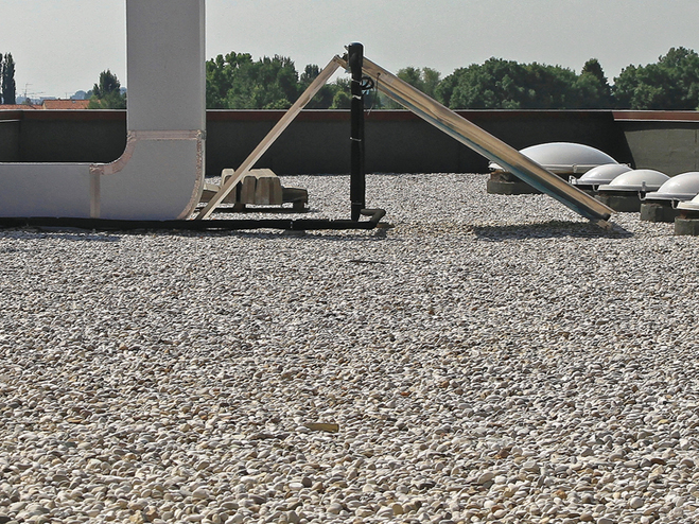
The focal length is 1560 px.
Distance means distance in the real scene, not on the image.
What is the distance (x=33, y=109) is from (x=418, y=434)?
87.4 feet

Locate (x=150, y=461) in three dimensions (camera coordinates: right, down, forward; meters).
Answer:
(-0.87, 0.88, 6.81)

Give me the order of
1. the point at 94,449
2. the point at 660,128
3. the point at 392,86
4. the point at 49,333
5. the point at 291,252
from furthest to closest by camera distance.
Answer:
1. the point at 660,128
2. the point at 392,86
3. the point at 291,252
4. the point at 49,333
5. the point at 94,449

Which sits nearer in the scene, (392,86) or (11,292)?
(11,292)

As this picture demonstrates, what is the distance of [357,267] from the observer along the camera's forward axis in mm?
14404

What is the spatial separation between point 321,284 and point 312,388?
4.61m

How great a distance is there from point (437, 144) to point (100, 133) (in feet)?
23.4

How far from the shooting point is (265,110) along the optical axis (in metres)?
34.0

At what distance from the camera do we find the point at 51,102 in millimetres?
71039

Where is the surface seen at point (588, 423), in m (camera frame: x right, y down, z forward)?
(1.17, 0.79, 7.75)

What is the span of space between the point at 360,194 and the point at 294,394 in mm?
10407

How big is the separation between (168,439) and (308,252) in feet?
28.0

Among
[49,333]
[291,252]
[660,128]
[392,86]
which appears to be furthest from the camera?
[660,128]

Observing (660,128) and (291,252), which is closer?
(291,252)

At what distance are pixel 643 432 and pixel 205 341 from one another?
11.2 ft

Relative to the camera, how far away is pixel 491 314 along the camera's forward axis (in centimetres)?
1141

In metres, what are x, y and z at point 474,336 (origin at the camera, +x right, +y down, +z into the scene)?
(0.82, 0.49, 10.35)

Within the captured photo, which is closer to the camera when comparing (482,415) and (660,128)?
(482,415)

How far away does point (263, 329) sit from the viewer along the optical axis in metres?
10.6

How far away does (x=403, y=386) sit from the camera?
28.3 feet

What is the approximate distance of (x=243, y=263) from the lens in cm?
1460

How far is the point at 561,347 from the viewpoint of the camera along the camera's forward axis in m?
9.98

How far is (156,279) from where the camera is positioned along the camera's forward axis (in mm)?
13275
